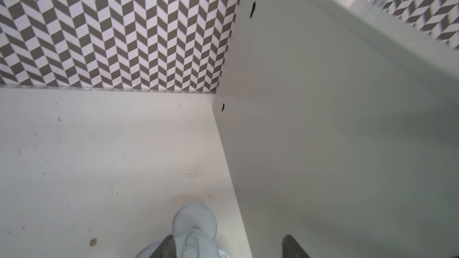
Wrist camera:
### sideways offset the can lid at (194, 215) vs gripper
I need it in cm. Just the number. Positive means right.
-4.8

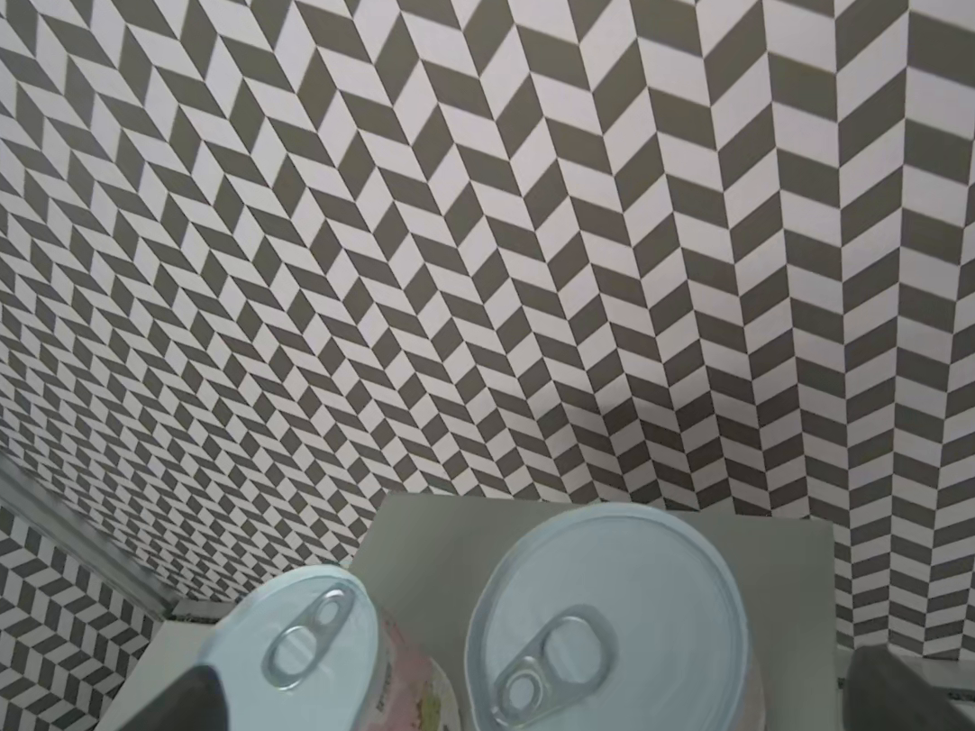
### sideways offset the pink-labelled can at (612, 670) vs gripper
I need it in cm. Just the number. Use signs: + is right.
2.5

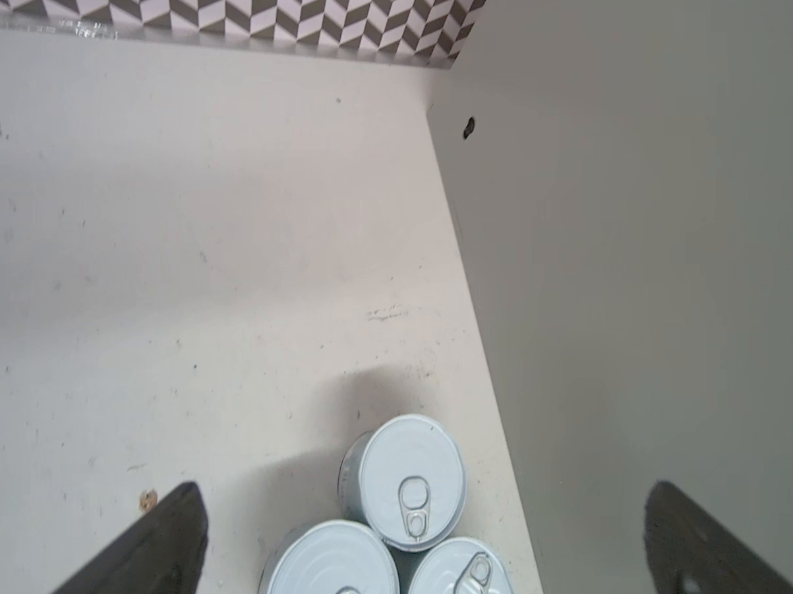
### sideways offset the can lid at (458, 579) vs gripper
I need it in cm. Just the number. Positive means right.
2.7

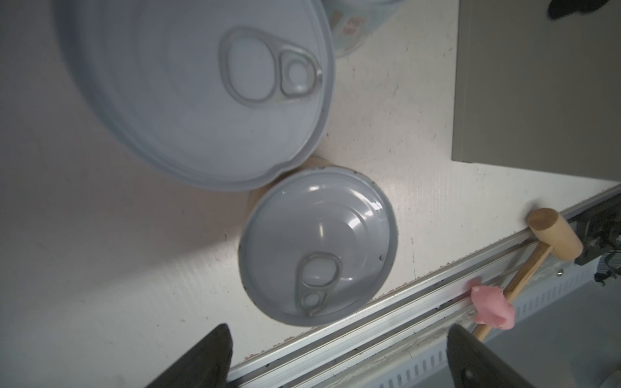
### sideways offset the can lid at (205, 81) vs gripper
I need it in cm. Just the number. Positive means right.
-4.0

